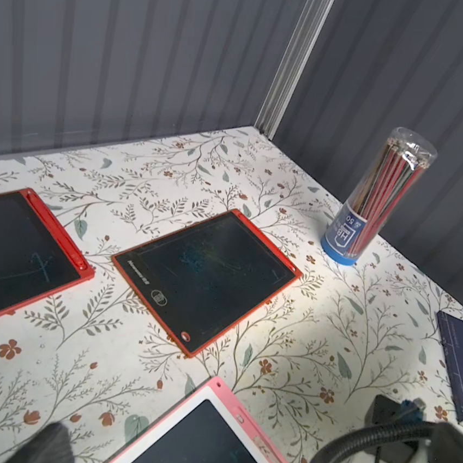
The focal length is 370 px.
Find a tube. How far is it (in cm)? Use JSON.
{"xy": [381, 194], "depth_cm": 52.2}
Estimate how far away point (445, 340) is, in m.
0.550
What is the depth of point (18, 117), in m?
0.479
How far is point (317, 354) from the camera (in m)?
0.443
